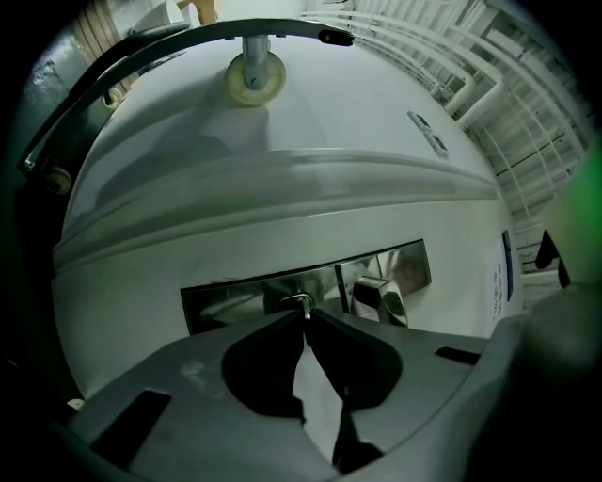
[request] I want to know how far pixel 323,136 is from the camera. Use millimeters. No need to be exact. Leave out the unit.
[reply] 219
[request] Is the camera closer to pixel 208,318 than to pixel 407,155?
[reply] Yes.
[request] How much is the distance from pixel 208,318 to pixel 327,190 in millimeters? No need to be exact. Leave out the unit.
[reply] 203
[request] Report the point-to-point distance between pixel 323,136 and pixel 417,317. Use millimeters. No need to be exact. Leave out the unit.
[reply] 327
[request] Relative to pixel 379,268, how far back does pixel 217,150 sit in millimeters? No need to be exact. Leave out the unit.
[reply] 39
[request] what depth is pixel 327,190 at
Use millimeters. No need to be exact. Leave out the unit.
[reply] 179
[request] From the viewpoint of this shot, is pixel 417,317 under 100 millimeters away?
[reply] No.
